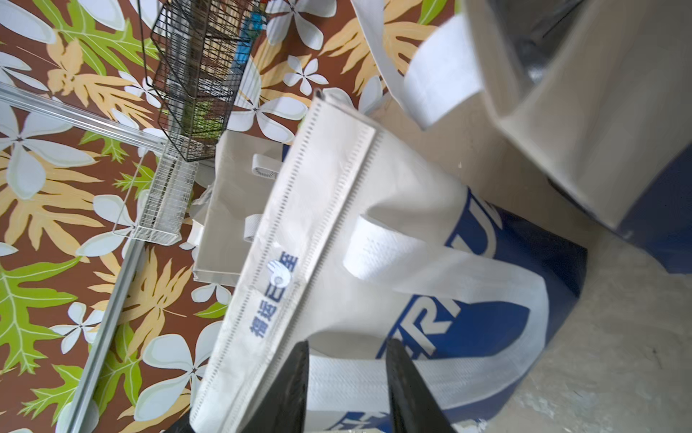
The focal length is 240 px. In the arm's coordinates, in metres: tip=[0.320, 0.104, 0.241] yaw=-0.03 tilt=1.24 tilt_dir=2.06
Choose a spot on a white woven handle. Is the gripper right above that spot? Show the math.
White woven handle: pixel (390, 259)
Spot straight below the gripper: (500, 357)
Gap right in the picture ≈ 0.012 m, ignoring height (the point only appears left of the landing spot because of the viewpoint)
Gap up in the picture ≈ 0.035 m
Picture right, in the arm's axes = (cos(yaw), sin(yaw)) = (cos(-0.03), sin(-0.03)) = (1.000, -0.030)
Picture up, in the arm's axes = (-sin(yaw), cos(yaw)) = (0.030, 1.000)
Move = gap right × picture right + gap up × picture up = 0.012 × (1.000, -0.030) + 0.035 × (0.030, 1.000) = (0.013, 0.035) m
Goal = tip + move = (0.320, 0.104) + (0.013, 0.035) = (0.333, 0.139) m
Length of the move = √(0.013² + 0.035²) = 0.037 m
Lined up (within 0.02 m)? 0.037 ≥ 0.02, so no
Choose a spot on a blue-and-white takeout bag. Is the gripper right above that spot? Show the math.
Blue-and-white takeout bag: pixel (378, 241)
Spot straight below the gripper: (500, 357)
Gap right in the picture ≈ 0.013 m, ignoring height (the point only appears left of the landing spot because of the viewpoint)
Gap up in the picture ≈ 0.042 m
Picture right, in the arm's axes = (cos(yaw), sin(yaw)) = (cos(-0.03), sin(-0.03)) = (1.000, -0.030)
Picture up, in the arm's axes = (-sin(yaw), cos(yaw)) = (0.030, 1.000)
Move = gap right × picture right + gap up × picture up = 0.013 × (1.000, -0.030) + 0.042 × (0.030, 1.000) = (0.014, 0.042) m
Goal = tip + move = (0.320, 0.104) + (0.014, 0.042) = (0.334, 0.146) m
Length of the move = √(0.014² + 0.042²) = 0.044 m
Lined up (within 0.02 m)? 0.044 ≥ 0.02, so no
